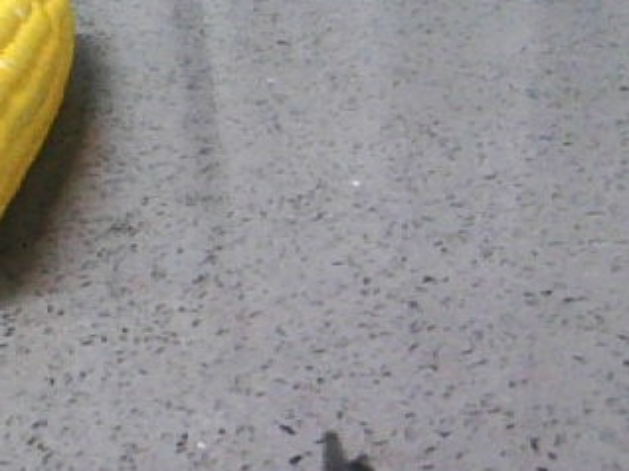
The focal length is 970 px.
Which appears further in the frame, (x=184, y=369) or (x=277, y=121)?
(x=277, y=121)

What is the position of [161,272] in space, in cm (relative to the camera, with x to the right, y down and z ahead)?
(-3.9, 0.9, 24.5)

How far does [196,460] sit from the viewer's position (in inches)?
7.45

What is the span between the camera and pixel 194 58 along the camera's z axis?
365 millimetres

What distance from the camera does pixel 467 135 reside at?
0.975ft

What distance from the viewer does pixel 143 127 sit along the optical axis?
1.039ft

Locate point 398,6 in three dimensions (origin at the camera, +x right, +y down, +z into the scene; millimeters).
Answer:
(34, -91, 395)

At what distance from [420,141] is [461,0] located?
0.404 ft

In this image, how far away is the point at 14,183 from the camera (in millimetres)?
253

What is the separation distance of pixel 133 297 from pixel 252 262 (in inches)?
1.22

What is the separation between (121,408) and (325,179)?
0.338ft

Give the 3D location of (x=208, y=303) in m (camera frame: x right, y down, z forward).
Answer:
(-0.025, 0.016, 0.233)

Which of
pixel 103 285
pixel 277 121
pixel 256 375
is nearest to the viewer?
pixel 256 375

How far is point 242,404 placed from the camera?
20.2 centimetres

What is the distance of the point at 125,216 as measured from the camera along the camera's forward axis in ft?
0.886

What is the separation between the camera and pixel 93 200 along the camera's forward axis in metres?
0.279

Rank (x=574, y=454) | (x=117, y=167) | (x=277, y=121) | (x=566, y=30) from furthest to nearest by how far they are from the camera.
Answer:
(x=566, y=30) → (x=277, y=121) → (x=117, y=167) → (x=574, y=454)

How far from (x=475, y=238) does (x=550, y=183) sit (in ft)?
0.115

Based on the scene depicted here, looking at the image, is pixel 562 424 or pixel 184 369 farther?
pixel 184 369

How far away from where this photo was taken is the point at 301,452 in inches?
7.45

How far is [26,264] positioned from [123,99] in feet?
0.326

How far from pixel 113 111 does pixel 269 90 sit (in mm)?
53

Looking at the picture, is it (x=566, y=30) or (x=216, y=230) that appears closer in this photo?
(x=216, y=230)
